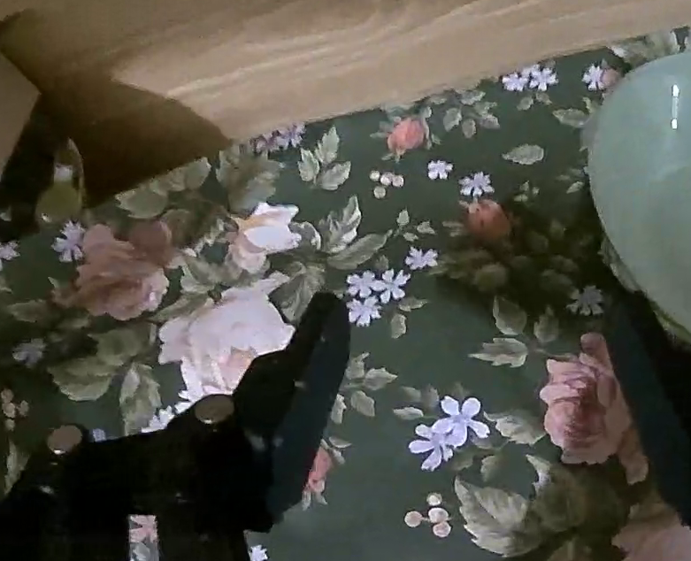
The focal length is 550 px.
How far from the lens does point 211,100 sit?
245 mm

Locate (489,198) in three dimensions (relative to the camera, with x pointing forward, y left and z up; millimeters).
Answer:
(230, -63, 36)

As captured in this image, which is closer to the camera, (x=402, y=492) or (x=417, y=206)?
(x=402, y=492)

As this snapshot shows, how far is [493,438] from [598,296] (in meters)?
0.069

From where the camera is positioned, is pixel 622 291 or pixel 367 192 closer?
pixel 622 291

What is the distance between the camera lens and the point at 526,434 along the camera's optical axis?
0.577 ft

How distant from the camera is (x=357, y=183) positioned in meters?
0.247

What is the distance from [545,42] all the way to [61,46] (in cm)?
24.4

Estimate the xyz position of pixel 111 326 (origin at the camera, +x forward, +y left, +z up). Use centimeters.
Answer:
(21.9, 10.1, -2.3)

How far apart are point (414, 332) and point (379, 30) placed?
138 millimetres

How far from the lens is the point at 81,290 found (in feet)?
0.654

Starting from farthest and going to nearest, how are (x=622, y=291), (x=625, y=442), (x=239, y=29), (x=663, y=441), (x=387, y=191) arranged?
(x=387, y=191)
(x=239, y=29)
(x=622, y=291)
(x=625, y=442)
(x=663, y=441)

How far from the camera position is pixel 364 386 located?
0.636ft

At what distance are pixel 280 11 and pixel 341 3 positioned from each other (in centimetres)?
2.8

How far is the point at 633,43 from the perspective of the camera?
25.4cm

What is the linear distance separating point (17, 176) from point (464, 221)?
0.617 feet

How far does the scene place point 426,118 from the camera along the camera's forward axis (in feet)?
0.834

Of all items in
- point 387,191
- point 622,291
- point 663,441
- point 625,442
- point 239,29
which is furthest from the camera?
point 387,191

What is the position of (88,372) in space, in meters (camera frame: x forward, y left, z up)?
(0.208, 0.108, -0.043)

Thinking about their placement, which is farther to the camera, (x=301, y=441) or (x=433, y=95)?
(x=433, y=95)

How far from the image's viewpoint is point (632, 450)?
16.5 centimetres

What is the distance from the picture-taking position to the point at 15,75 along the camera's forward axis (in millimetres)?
195

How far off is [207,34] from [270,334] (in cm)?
12.8
